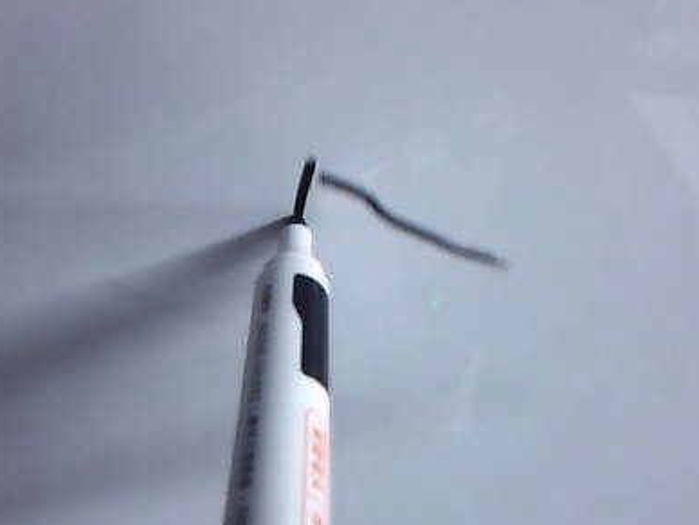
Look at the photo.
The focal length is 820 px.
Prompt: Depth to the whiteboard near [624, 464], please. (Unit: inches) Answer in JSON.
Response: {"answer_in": 7.6}

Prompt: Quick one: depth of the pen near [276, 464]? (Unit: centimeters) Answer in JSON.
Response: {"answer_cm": 10.2}

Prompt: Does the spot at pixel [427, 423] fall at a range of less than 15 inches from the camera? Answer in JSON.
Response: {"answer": true}

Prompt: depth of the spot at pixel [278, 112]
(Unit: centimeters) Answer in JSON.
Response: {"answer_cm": 17.2}

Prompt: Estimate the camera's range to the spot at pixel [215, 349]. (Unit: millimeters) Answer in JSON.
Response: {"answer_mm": 201}

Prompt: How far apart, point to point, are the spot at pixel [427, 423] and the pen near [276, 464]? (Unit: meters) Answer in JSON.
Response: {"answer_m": 0.102}

